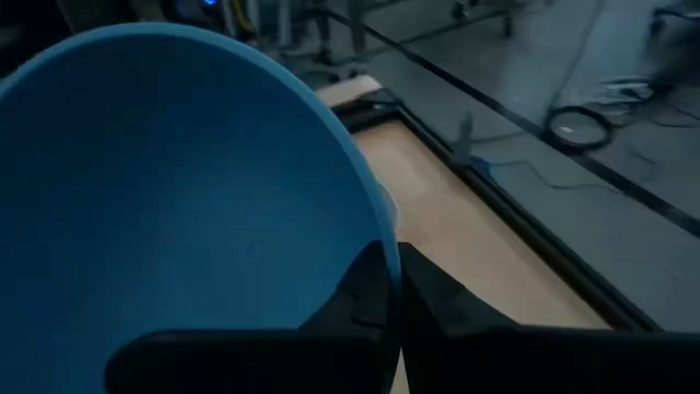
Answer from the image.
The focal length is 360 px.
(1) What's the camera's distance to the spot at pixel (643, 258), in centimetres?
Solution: 113.3 cm.
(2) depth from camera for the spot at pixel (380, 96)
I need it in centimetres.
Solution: 63.8 cm.
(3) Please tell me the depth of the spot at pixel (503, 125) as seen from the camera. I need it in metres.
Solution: 1.776 m.
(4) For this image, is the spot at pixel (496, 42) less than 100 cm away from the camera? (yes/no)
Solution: No.
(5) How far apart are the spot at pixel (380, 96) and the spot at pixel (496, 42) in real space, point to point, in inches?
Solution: 92.9 in.
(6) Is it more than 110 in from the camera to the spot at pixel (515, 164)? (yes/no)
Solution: No.
